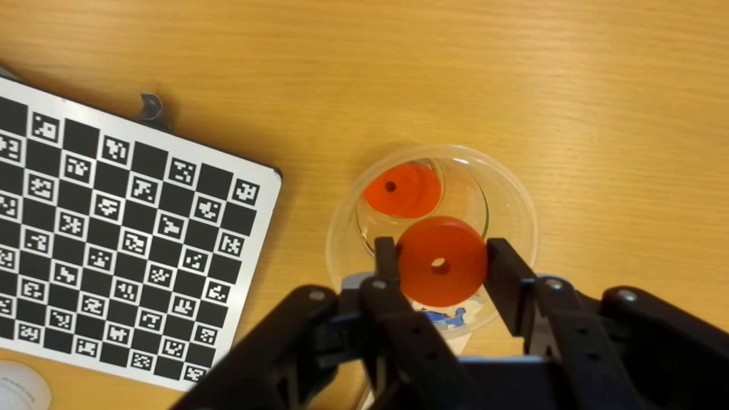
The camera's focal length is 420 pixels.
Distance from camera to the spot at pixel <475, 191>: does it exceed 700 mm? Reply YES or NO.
NO
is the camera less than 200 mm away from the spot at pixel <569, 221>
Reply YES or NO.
NO
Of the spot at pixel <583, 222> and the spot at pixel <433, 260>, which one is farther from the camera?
the spot at pixel <583, 222>
